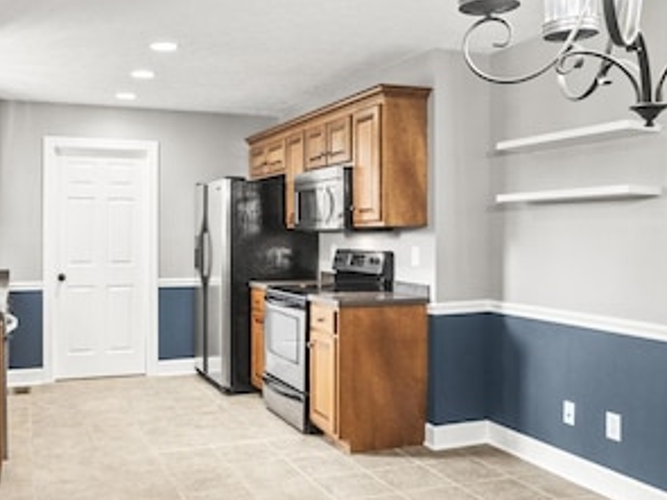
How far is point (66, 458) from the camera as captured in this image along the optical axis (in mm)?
4106

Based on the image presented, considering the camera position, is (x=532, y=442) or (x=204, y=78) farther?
(x=204, y=78)

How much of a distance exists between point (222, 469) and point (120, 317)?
284 centimetres

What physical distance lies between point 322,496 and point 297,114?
12.5 ft

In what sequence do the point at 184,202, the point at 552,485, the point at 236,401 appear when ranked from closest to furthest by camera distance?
the point at 552,485 < the point at 236,401 < the point at 184,202

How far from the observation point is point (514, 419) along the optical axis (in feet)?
14.5

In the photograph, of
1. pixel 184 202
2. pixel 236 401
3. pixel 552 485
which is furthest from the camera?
pixel 184 202

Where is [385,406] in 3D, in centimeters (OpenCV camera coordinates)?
(29, 92, 440)

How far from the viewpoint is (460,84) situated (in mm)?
4513

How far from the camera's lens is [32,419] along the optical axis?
491cm

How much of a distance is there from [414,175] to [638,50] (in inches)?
110

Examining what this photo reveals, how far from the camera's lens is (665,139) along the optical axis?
3447 mm

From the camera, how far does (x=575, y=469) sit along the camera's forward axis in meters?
3.97

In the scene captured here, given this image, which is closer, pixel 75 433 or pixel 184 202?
pixel 75 433

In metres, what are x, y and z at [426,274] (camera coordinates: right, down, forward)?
(0.56, 0.15, 4.59)

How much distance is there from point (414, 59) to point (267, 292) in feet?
6.38

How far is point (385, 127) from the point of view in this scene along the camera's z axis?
14.7ft

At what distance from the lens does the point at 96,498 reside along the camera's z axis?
11.5ft

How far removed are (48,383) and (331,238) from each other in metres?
2.70

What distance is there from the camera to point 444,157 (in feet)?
14.7

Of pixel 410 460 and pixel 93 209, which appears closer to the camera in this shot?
pixel 410 460

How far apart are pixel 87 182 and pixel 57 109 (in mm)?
677

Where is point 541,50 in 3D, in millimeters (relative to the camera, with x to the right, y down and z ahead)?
(1170, -1137, 4237)
